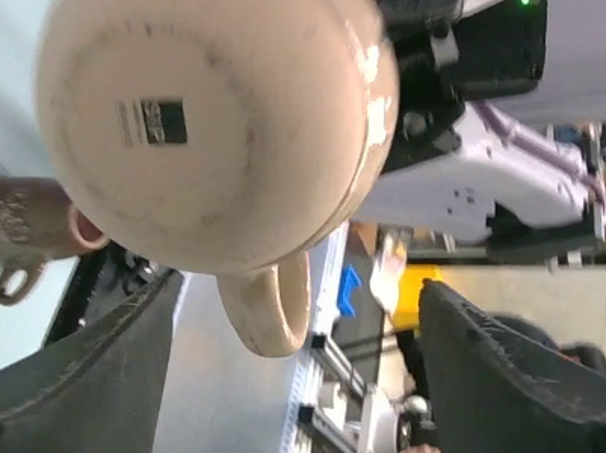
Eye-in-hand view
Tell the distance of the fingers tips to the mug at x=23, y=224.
Distance from the claw tips to the mug at x=23, y=224 is estimated at 30.7 cm.
